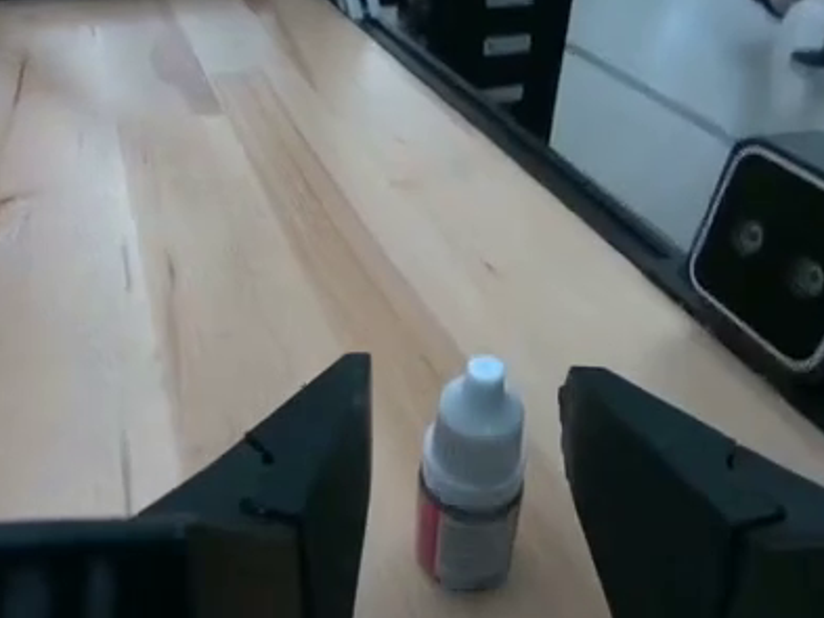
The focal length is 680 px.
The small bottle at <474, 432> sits 0.3 in from the gripper's fingertips.
